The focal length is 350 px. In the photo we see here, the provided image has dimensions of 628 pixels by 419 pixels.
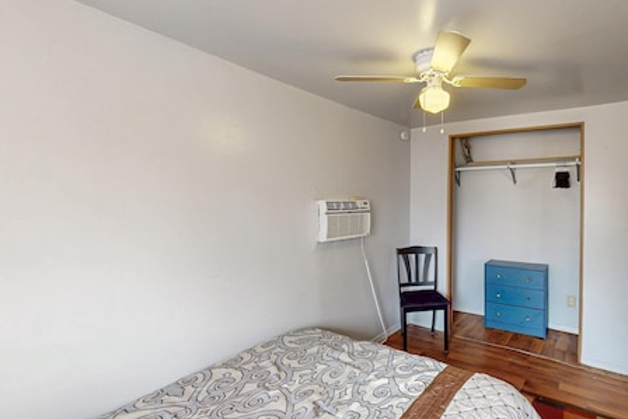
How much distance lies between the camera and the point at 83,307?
1587mm

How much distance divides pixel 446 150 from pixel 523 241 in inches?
54.9

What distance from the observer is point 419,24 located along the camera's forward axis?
1.55 m

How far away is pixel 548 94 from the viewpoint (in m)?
2.55

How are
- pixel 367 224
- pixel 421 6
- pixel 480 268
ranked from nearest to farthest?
1. pixel 421 6
2. pixel 367 224
3. pixel 480 268

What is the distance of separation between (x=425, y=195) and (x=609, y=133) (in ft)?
5.52

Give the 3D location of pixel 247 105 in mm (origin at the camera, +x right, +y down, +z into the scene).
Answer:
(-404, -653, 2232)

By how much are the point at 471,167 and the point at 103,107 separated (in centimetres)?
351

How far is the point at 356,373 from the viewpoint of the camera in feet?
6.01

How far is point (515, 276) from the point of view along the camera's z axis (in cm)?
357

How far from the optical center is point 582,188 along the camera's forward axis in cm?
290

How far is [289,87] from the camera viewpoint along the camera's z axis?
8.20 feet

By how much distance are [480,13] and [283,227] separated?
170 centimetres

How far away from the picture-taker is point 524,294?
3525mm

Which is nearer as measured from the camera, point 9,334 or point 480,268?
point 9,334

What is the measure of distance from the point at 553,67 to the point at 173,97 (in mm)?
2198

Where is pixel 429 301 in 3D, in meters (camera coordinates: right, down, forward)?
(1.09, 0.85, 3.24)

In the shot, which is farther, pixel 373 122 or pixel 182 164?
pixel 373 122

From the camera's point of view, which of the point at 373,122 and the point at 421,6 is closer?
the point at 421,6

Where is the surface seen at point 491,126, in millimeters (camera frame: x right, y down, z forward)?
(1741, -811, 3307)

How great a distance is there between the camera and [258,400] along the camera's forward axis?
64.9 inches

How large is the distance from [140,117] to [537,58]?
213cm

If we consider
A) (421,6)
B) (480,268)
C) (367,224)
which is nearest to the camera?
(421,6)
